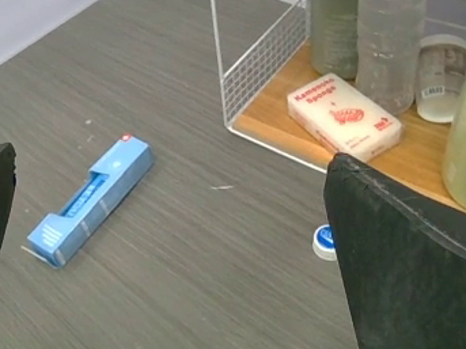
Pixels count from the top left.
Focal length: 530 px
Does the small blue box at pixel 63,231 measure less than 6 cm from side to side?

Yes.

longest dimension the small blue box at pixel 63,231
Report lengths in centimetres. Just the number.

16.2

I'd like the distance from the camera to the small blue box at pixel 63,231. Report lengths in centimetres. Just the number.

53.1

